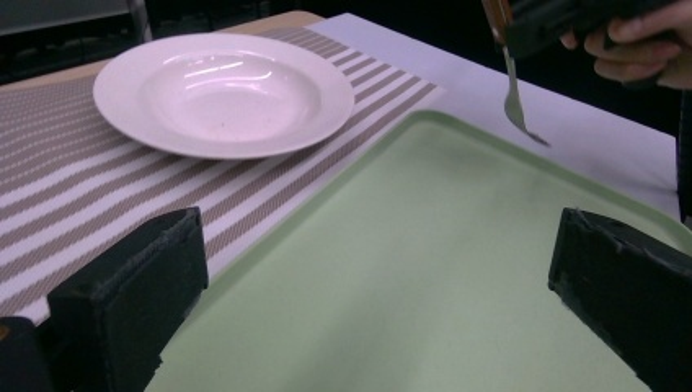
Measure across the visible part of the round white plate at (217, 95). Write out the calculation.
Actual size ≈ 20.6 cm
Edges: (93, 95), (353, 95)
Size in the image = 353 − 93 = 260 px
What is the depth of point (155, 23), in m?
2.04
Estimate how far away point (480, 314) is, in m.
0.22
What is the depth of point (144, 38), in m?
1.57
